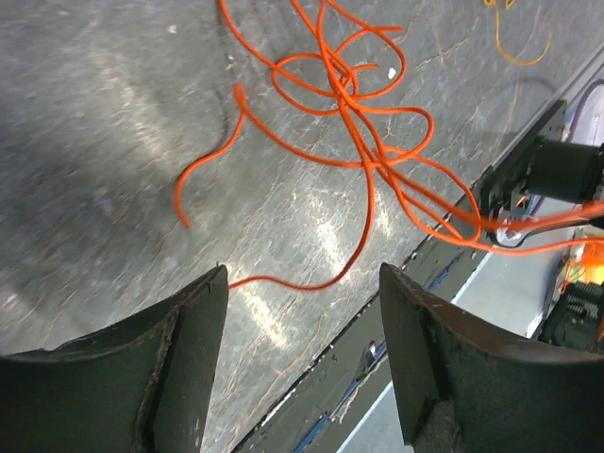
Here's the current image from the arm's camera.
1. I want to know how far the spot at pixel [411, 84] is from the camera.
about 24.0 cm
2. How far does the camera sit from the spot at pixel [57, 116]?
about 11.8 cm
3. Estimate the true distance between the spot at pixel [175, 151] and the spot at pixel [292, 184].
about 6.6 cm
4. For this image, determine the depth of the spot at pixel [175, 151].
about 14.7 cm
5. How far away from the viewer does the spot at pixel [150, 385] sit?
about 7.6 cm
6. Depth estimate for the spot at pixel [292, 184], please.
about 19.6 cm
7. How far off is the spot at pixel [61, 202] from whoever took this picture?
about 12.6 cm
